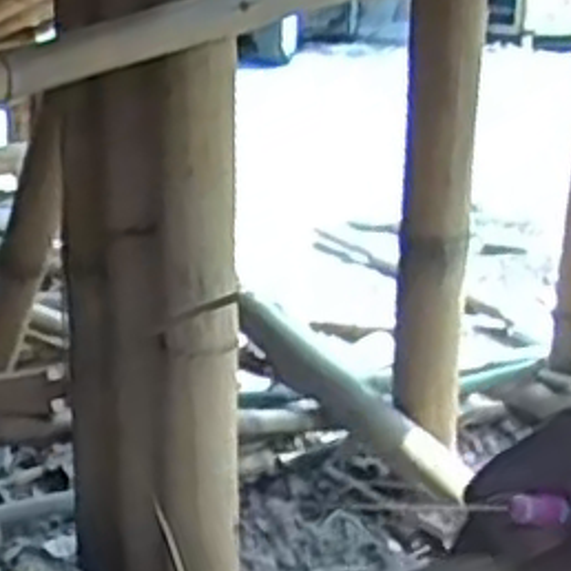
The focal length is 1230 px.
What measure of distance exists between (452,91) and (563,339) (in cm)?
74.3

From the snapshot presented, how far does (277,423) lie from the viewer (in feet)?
6.281

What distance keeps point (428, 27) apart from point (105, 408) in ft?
2.244

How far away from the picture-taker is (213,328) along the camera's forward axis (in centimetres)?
135.4

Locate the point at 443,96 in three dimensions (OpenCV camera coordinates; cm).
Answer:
(21.7, -25.9, 174.6)

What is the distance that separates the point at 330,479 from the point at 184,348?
25.07 inches

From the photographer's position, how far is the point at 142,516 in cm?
146.6

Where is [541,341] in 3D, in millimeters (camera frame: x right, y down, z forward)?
(587, 133, 2883)

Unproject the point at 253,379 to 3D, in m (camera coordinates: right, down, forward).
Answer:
(-0.053, 0.156, 2.032)

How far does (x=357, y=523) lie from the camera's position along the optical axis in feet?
5.785

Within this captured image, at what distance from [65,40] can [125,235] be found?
0.231 metres

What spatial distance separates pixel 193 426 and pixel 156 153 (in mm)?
306

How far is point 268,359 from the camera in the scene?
6.596ft

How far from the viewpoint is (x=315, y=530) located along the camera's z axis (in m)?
1.778

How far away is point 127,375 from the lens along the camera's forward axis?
57.24 inches

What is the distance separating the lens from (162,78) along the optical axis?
1.293m

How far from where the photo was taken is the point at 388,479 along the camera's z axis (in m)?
1.858

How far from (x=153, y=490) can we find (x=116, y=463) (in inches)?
3.55
